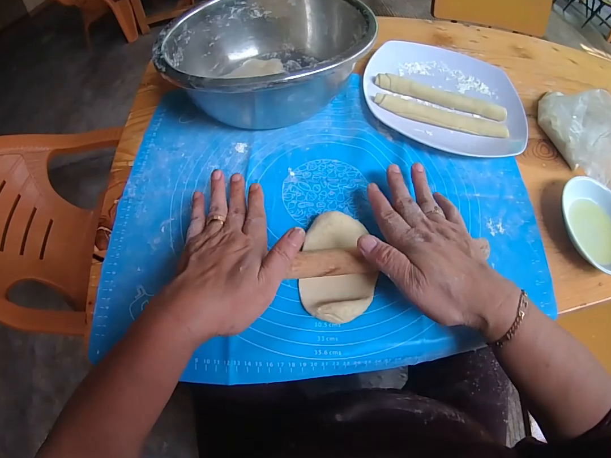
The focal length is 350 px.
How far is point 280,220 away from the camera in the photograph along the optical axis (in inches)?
14.16

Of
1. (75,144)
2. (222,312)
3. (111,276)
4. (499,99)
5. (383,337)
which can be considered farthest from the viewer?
(75,144)

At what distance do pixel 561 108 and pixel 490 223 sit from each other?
0.23 metres

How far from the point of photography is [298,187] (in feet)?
1.23

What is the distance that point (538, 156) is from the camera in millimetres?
393

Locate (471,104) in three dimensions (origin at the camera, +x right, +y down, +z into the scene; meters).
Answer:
(0.221, -0.173, 0.411)

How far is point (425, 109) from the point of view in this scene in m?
0.40

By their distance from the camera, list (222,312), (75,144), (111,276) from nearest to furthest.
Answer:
(222,312)
(111,276)
(75,144)

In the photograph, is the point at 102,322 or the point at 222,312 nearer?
the point at 222,312

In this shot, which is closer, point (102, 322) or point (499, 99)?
point (102, 322)

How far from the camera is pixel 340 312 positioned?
0.29 m

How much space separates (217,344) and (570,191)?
1.385 ft

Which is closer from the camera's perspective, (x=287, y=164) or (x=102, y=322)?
(x=102, y=322)

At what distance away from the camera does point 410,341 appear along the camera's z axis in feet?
0.97

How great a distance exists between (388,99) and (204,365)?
1.195 ft

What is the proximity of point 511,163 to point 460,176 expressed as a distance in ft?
0.28

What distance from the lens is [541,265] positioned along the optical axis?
0.32 metres

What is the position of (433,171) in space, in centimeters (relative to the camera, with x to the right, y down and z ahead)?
(14.9, -6.9, 38.5)

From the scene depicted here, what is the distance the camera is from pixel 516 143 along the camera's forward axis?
0.39 meters

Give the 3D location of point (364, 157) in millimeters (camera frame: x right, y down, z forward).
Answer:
(67, -83, 393)

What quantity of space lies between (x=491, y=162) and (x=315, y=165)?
221 millimetres

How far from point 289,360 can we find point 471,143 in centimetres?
33.0

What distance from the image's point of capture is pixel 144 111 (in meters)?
0.45
